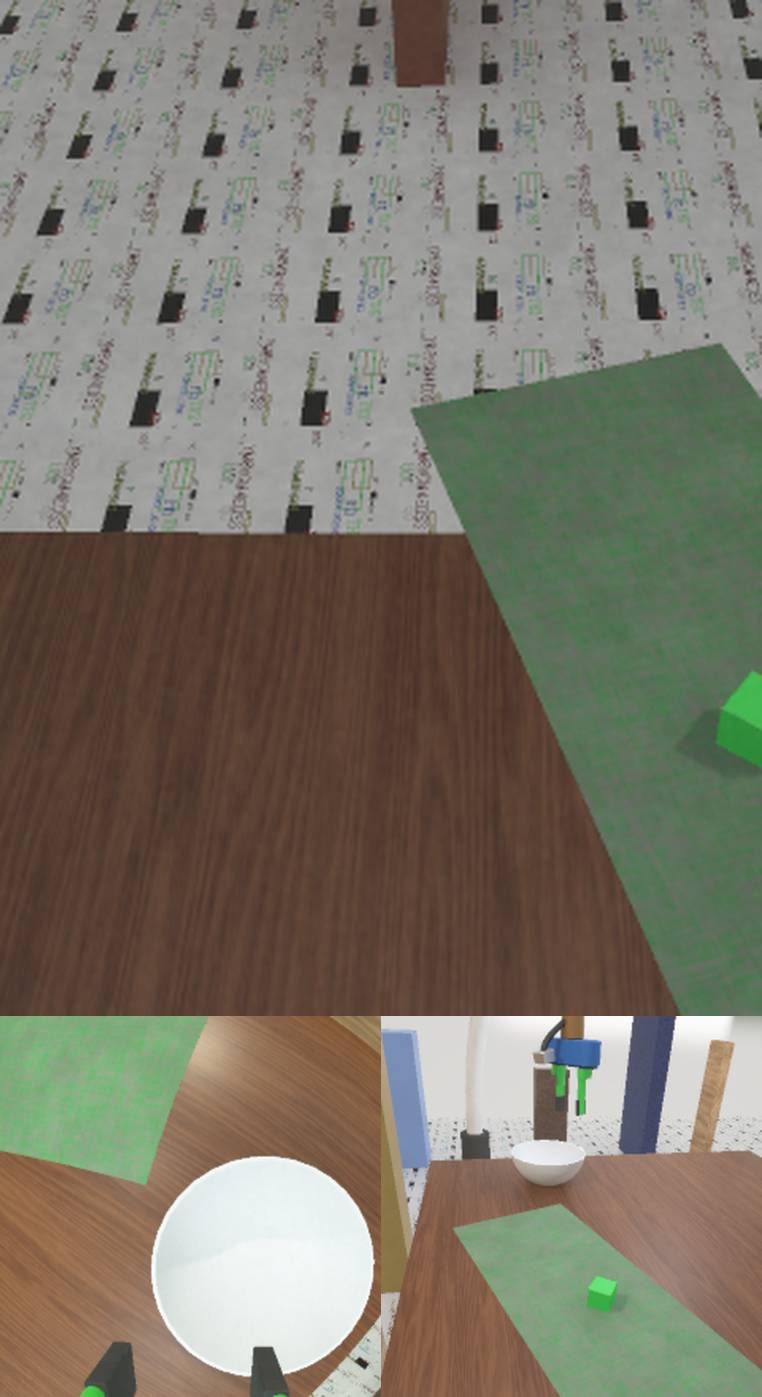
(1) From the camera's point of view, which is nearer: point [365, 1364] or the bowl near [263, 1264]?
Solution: Should be the bowl near [263, 1264].
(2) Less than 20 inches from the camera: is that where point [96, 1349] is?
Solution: Yes
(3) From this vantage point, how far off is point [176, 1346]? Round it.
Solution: It's about 11 inches away.
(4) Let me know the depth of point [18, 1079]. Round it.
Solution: Looks like 13 inches.
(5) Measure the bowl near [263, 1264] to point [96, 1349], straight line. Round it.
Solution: Looks like 9 inches.
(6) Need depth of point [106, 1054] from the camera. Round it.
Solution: About 12 inches.
